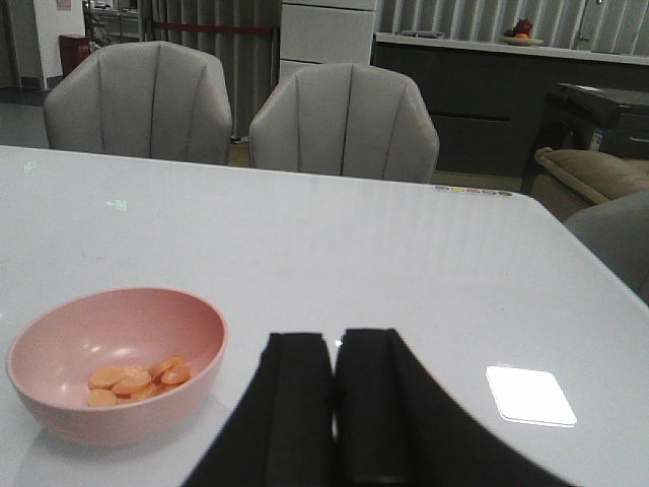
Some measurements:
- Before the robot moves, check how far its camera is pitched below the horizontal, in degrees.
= 25
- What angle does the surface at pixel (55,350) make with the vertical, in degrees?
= 25
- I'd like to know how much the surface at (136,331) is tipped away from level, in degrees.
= 55
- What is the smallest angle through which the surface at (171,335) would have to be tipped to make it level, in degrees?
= 61
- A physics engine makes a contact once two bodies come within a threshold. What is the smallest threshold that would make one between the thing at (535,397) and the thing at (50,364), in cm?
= 21.0
